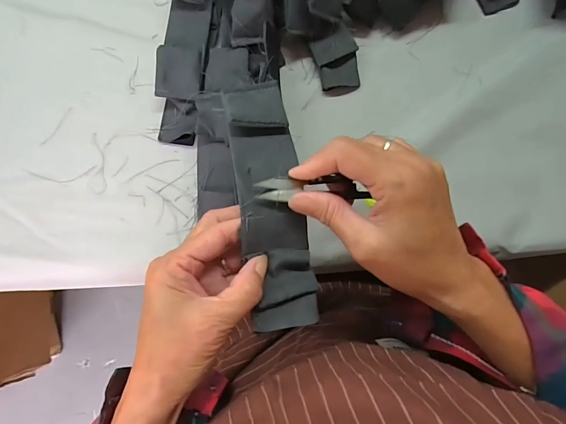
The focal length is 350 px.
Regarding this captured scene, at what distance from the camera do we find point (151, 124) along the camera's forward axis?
381mm

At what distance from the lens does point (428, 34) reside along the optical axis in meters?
0.391

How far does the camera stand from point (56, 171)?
0.369 m

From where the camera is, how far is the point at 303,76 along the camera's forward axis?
0.385 m

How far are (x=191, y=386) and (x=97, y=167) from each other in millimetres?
265

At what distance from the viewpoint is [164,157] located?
14.76 inches

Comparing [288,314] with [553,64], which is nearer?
[288,314]

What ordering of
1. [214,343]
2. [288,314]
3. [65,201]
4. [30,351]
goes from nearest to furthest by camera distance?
[214,343] → [288,314] → [65,201] → [30,351]

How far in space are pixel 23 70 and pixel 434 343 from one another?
1.622ft

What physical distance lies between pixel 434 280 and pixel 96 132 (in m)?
0.359

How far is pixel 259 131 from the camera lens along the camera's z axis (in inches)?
10.10

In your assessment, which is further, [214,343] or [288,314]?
[288,314]

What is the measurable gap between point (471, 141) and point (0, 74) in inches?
20.18

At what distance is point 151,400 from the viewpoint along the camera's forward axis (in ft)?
0.666

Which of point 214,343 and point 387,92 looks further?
point 387,92

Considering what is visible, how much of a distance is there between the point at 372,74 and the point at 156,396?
0.357m

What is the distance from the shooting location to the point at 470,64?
391 millimetres

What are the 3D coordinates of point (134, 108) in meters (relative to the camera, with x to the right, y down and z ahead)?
(-0.162, -0.113, 0.384)

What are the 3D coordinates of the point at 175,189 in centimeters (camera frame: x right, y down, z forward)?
(-11.4, -2.4, 37.1)

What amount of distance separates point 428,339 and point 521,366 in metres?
0.078

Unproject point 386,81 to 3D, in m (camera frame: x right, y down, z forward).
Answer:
(0.113, -0.142, 0.383)

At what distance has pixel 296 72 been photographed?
0.386 metres

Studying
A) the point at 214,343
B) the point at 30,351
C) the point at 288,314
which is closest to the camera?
the point at 214,343
